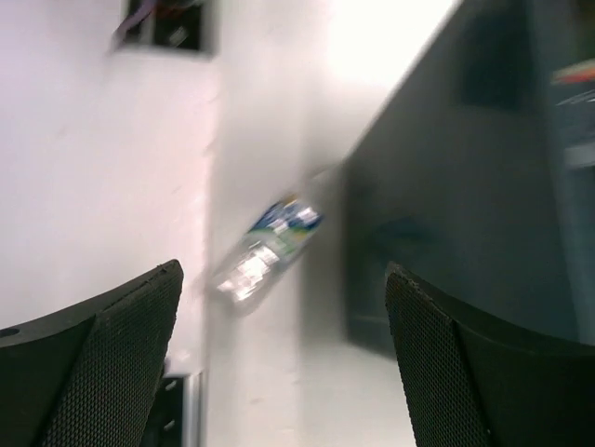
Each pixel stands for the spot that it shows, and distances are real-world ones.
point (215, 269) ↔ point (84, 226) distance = 15.6 cm
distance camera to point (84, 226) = 41.3 cm
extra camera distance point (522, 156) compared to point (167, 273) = 4.2 cm
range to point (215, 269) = 44.1 cm
